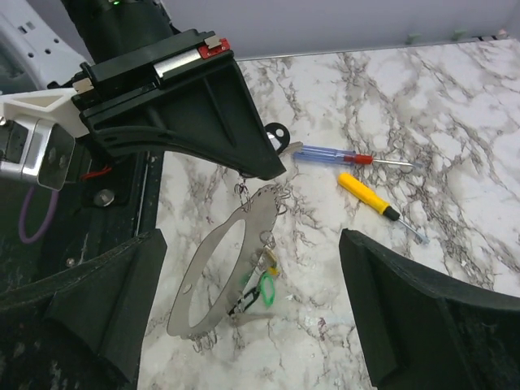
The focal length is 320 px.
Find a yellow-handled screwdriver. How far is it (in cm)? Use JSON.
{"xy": [347, 180], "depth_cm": 45.8}
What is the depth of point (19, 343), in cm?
6.3
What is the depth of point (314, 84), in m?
0.596
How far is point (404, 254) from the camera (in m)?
0.407
